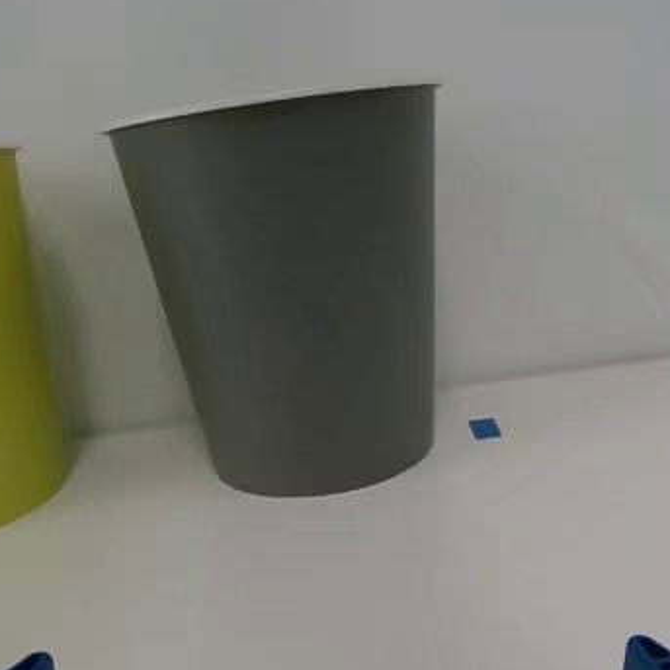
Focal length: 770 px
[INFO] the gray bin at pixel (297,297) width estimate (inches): 6.6
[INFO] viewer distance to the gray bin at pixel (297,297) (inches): 16.7
